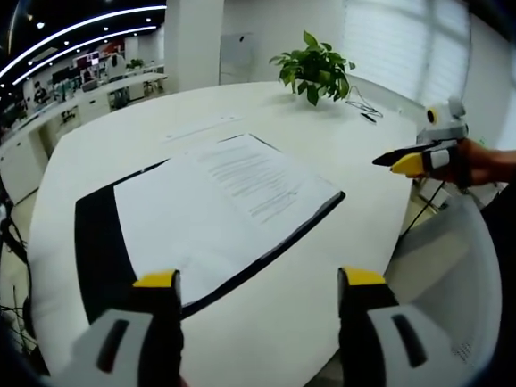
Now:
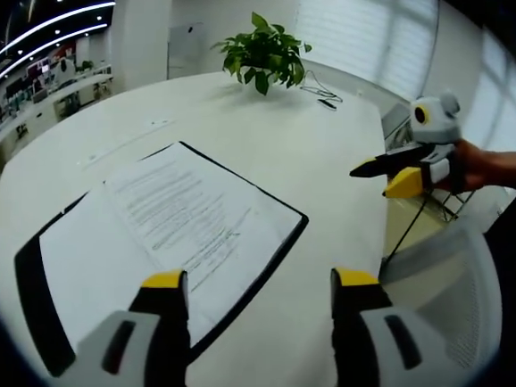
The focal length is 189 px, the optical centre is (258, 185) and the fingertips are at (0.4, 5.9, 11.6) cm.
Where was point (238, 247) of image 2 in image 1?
[296, 201]
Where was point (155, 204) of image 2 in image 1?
[233, 170]
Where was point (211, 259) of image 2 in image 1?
[276, 205]
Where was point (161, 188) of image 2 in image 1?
[237, 161]
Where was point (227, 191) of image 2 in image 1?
[288, 168]
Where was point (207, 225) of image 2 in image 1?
[274, 186]
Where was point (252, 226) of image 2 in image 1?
[306, 191]
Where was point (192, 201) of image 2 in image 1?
[262, 171]
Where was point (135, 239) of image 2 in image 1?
[217, 189]
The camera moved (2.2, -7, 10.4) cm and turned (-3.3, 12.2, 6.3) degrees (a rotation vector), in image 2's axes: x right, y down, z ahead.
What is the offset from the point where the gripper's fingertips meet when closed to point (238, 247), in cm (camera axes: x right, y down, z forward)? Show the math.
Match in image 1: (296, 201)
Lens distortion: small
Corrected for the turn = (296, 201) rotated by (3.3, -12.2, -6.3) degrees = (256, 188)
Shift in y = 188 - 247 = -59 px
Pixels from centre = 188 - 185 = 3 px
Depth = (focal length * move down - pixels from centre * move ahead) / shift = (189 * (-7) - 3 * 10.4) / (-59) = (-1323 - 31.2) / (-59) = -1354.2 / (-59) = 23.0 cm
Right of the camera ~ -2.5 cm
Down from the camera ~ 7.8 cm
Offset = (right, down, depth) - fingertips = (-2.5, 7.8, 23.0) - (0.4, 5.9, 11.6) = (-2.9, 1.9, 11.4) cm
Would the fingertips close on that exact spot? no
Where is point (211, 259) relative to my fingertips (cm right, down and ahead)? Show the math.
Match in image 1: (276, 205)
Lens distortion: too large to triangulate
Depth ~ 20.3 cm
Right of the camera ~ -5.5 cm
Down from the camera ~ 8.6 cm
Offset = (right, down, depth) - fingertips = (-5.5, 8.6, 20.3) - (0.4, 5.9, 11.6) = (-5.9, 2.7, 8.7) cm
Would the fingertips close on that exact spot? no
